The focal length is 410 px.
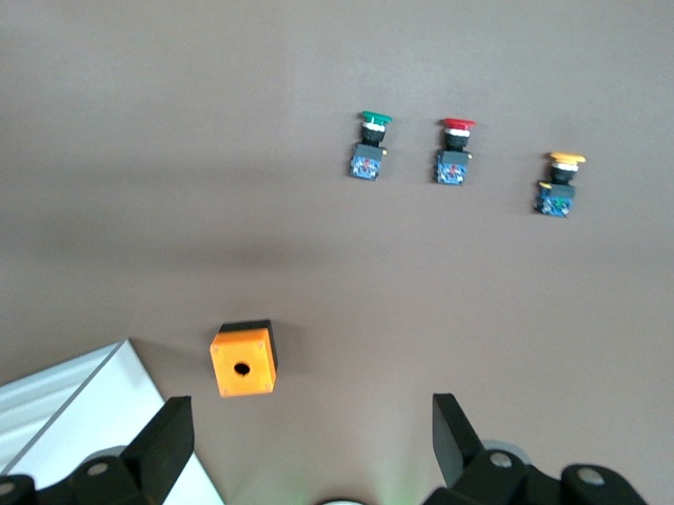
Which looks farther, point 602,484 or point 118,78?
point 118,78

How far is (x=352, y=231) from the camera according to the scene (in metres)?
0.54

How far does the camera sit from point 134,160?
51.1cm

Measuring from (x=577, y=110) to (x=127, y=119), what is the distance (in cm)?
55.4

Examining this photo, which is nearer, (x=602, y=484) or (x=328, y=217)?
(x=602, y=484)

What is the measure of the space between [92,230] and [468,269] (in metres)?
0.51

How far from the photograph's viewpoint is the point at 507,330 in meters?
0.59

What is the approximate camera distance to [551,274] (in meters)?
0.56

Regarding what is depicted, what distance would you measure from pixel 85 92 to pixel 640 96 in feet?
2.21

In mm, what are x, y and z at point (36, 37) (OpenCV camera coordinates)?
(-350, -251, 468)

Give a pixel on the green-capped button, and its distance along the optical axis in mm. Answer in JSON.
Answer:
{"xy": [371, 147], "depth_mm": 485}

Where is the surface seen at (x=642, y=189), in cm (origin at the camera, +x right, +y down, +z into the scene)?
(39.9, -8.5, 53.0)

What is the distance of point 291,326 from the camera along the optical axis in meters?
0.58

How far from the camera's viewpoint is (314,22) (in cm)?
46.7

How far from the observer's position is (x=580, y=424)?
64.1cm

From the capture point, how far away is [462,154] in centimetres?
48.7

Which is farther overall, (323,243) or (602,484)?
(323,243)

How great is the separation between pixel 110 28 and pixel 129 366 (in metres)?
0.43
